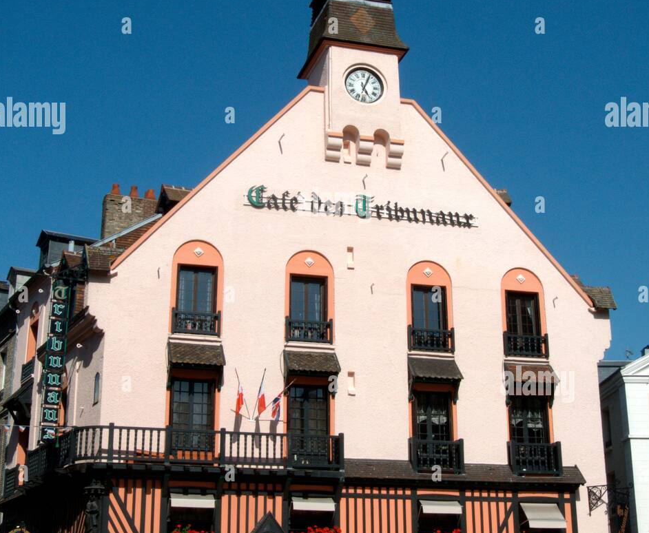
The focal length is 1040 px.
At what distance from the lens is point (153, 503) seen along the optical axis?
26.2 meters

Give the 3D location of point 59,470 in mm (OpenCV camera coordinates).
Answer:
(-6726, 5184, 26592)

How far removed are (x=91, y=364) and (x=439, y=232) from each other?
35.7ft

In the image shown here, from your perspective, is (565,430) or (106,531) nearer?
(106,531)

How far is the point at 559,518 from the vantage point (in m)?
29.0

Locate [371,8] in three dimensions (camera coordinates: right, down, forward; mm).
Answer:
(1498, -8190, 32743)

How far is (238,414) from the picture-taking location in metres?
27.9

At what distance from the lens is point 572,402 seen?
30759 mm

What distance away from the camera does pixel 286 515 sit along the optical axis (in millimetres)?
27231

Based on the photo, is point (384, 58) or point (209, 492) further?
point (384, 58)

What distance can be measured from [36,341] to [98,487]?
33.7ft

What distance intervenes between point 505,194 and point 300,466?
1197 centimetres

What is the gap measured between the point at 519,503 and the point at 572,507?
65.2 inches

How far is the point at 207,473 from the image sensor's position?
26.6 meters

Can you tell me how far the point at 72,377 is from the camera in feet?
97.5

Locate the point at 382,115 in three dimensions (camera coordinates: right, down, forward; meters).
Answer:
(1.75, -4.60, 31.46)

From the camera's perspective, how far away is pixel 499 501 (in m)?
28.9

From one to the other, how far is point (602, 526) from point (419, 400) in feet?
20.6

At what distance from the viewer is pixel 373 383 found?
2926cm

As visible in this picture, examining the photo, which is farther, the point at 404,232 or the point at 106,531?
the point at 404,232

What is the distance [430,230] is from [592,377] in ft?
21.5
